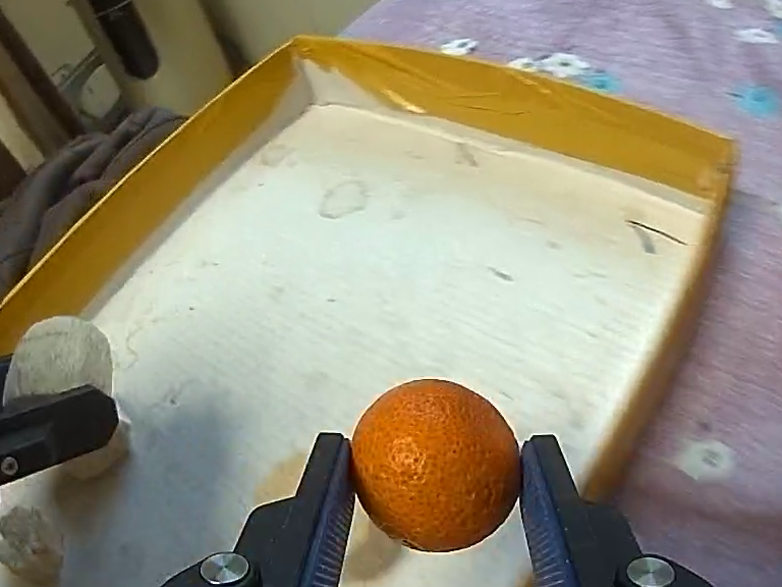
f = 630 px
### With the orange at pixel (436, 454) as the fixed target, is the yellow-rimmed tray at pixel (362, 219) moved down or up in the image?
Down.

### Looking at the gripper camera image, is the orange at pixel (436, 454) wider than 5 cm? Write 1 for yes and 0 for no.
0

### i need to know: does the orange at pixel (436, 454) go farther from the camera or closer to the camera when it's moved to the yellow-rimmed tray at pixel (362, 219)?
Farther.

